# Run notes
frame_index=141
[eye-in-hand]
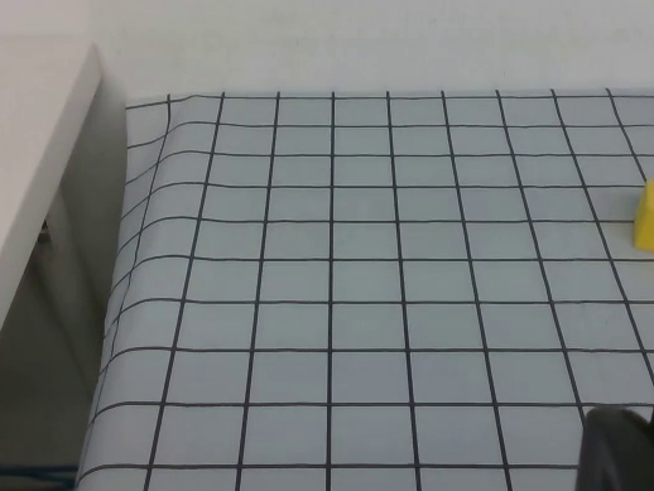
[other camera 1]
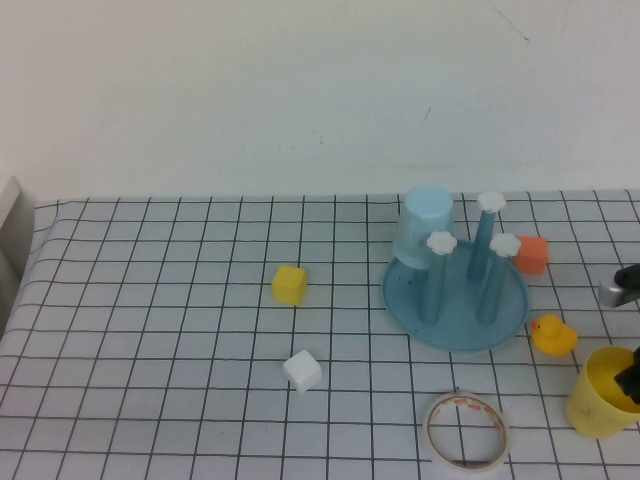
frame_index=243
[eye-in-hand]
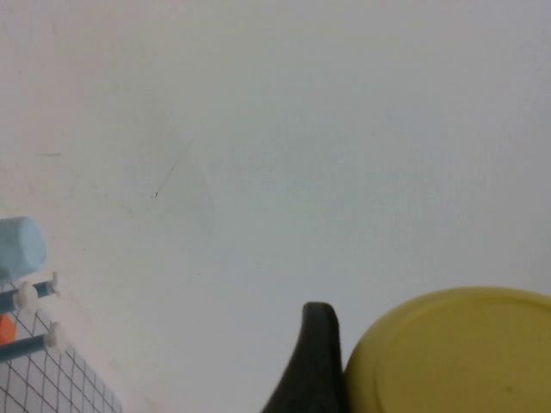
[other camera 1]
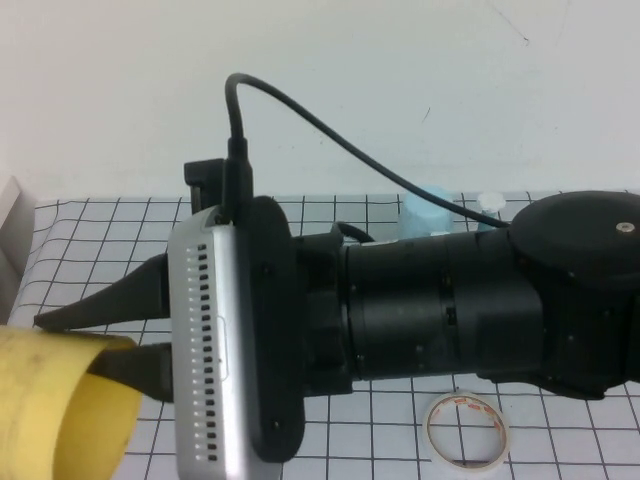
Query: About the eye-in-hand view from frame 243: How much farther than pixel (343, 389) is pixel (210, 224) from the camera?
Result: The range offset of pixel (210, 224) beyond pixel (343, 389) is 73 cm.
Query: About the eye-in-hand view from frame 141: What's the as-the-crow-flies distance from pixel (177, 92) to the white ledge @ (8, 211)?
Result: The 3D distance between pixel (177, 92) and the white ledge @ (8, 211) comes to 24 cm.
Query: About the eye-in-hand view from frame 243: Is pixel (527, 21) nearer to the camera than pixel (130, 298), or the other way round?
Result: Between pixel (130, 298) and pixel (527, 21), the one closer to the camera is pixel (527, 21).
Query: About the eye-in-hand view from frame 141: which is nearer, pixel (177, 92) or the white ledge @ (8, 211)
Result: Between pixel (177, 92) and the white ledge @ (8, 211), the lens is nearest to the white ledge @ (8, 211).
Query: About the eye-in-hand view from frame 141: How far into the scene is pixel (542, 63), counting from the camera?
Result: Pixel (542, 63) is at a depth of 69 cm.
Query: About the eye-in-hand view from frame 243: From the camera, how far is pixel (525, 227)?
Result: Pixel (525, 227) appears at a camera distance of 87 cm.
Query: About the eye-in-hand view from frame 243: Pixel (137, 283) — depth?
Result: Relative to the camera, pixel (137, 283) sits at a depth of 87 cm.
